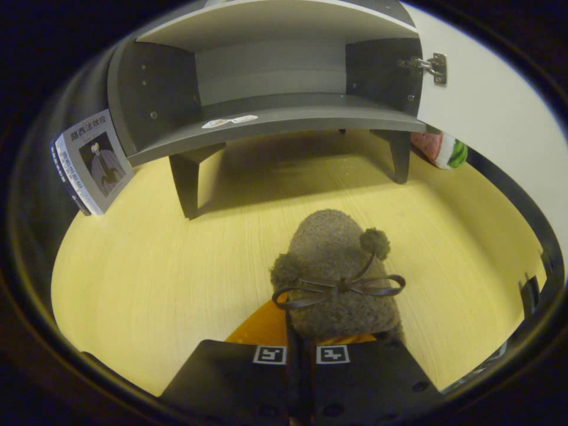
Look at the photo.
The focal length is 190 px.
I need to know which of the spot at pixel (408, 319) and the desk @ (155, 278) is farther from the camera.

The desk @ (155, 278)

